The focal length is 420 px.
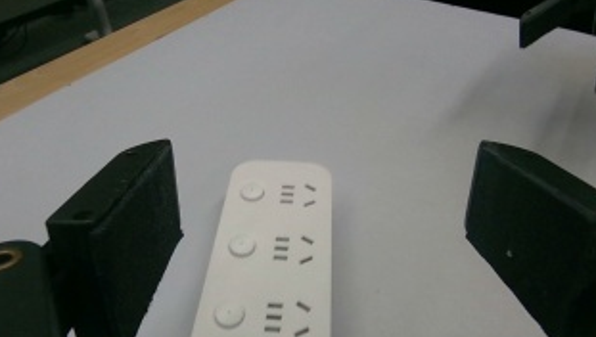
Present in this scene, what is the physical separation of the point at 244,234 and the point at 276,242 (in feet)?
0.065

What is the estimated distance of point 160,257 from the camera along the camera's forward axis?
0.318 ft

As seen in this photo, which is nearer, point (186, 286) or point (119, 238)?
point (119, 238)

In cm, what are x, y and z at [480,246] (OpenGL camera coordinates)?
(4.6, -2.0, -10.6)

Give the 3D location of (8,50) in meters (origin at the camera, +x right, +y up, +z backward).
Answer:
(-1.175, 0.478, -1.683)

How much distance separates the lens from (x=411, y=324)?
0.235 meters

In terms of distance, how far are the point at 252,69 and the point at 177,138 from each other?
0.414 feet

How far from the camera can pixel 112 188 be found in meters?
0.082

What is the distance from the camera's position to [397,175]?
1.062ft

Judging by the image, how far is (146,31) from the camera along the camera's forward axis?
0.531 m

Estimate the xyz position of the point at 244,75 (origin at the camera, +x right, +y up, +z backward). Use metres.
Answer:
(-0.055, 0.096, -0.433)

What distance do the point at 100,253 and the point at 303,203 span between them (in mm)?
196

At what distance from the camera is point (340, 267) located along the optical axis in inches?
10.38

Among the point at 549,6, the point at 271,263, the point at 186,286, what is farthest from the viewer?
the point at 549,6

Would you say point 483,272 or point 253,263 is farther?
point 483,272

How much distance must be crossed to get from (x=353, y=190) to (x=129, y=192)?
242mm

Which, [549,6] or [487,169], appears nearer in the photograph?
[487,169]

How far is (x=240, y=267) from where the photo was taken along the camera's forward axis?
0.230 metres

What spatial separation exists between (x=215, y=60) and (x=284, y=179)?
233 millimetres

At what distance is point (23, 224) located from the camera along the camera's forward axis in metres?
0.292

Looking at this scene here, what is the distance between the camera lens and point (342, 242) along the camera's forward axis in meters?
0.278

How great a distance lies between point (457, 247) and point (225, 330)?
0.160 m

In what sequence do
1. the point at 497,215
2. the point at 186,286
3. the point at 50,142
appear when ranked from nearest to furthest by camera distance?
1. the point at 497,215
2. the point at 186,286
3. the point at 50,142
